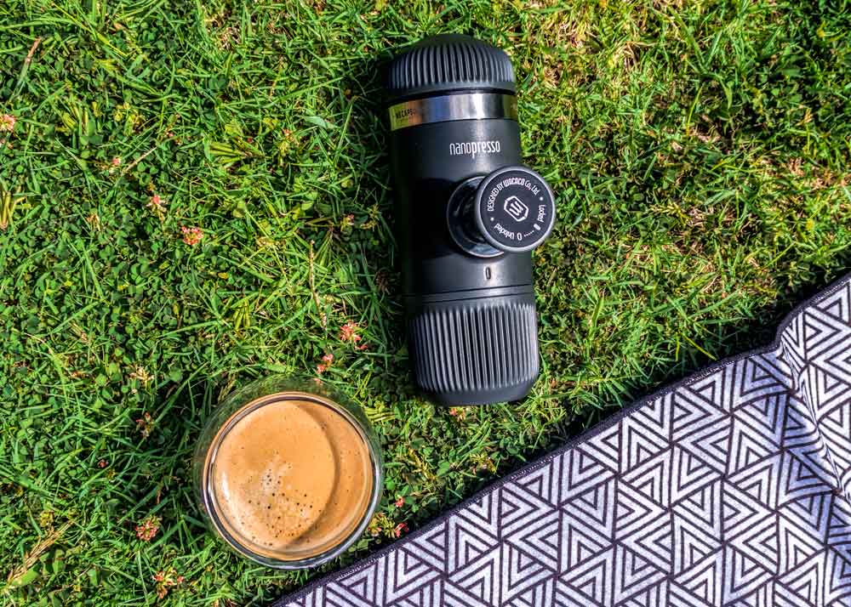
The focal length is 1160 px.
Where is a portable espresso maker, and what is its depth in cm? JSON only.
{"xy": [465, 221], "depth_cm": 52.1}
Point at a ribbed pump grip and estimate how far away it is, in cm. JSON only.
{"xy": [476, 349], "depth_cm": 54.3}
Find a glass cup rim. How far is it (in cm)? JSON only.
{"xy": [241, 416], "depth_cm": 52.4}
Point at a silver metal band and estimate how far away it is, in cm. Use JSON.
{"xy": [453, 108], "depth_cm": 53.6}
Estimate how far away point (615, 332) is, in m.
0.601
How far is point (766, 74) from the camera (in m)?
0.607
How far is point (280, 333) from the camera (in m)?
0.582
